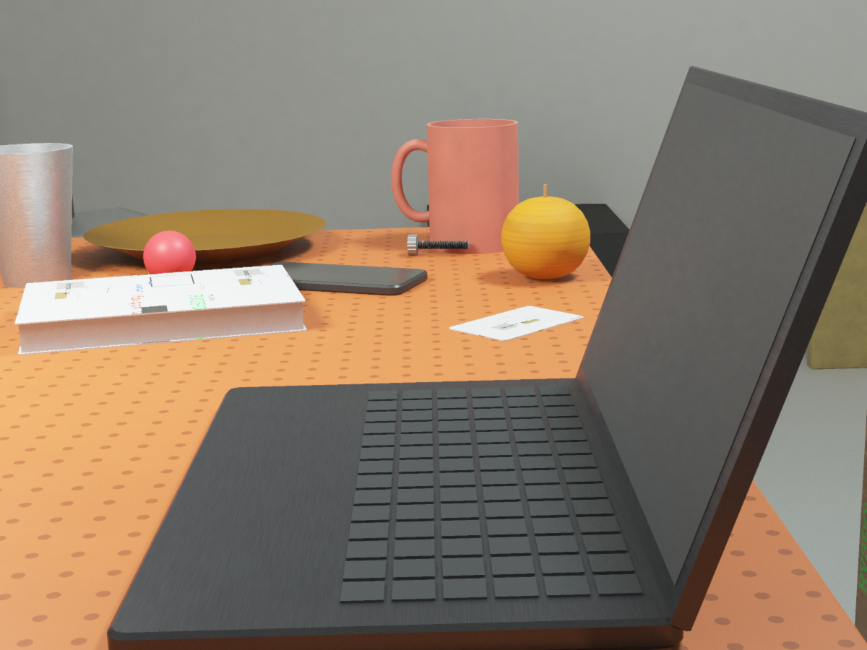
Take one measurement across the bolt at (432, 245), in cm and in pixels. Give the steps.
Physical span ≈ 5.5 cm
Opposite edges: (407, 245), (469, 245)
Span in the image = 469 − 407 = 62 px
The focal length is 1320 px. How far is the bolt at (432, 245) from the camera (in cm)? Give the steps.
Depth = focal length × physical span / span in the image = 1320 × 5.5 / 62 = 117.1 cm
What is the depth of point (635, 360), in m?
0.628
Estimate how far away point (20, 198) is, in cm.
106.7
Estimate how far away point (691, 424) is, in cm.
50.9
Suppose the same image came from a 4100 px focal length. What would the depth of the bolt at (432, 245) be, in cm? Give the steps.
Depth = focal length × physical span / span in the image = 4100 × 5.5 / 62 = 363.7 cm
